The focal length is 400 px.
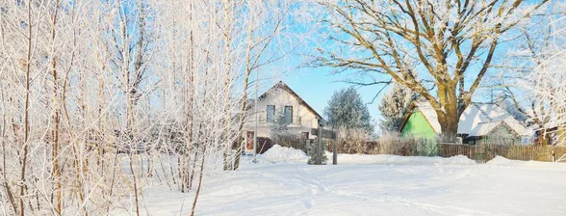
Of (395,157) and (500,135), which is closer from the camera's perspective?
(395,157)

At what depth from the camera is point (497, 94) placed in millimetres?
24282

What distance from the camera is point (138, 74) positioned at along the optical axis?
3.45 meters

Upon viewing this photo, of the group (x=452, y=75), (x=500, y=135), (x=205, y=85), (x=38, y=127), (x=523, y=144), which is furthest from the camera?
(x=500, y=135)

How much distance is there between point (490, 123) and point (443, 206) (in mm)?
23746

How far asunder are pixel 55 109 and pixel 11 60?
0.67 metres

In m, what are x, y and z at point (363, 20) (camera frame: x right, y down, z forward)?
(3.19, -3.46, 15.88)

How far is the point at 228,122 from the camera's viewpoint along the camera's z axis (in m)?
4.17

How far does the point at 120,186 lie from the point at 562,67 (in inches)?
164

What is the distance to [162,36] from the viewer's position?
14.8 feet

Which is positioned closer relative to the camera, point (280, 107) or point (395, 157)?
point (395, 157)

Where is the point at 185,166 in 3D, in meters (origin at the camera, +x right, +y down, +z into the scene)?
(-1.14, 0.68, 4.67)

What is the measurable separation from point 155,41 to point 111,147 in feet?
4.08

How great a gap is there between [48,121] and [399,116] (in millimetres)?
32678

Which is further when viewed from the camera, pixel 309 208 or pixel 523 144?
pixel 523 144

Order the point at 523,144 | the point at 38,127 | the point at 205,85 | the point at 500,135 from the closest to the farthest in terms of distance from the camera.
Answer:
1. the point at 38,127
2. the point at 205,85
3. the point at 523,144
4. the point at 500,135

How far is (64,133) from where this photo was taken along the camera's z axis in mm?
3303

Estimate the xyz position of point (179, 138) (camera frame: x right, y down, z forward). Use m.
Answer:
(-1.12, 0.33, 4.34)

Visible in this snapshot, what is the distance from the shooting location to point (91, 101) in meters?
3.24

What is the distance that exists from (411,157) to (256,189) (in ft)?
41.0

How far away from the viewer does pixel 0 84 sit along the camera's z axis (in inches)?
99.0

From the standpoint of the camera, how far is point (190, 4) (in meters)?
4.17

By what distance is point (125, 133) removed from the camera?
10.8 ft
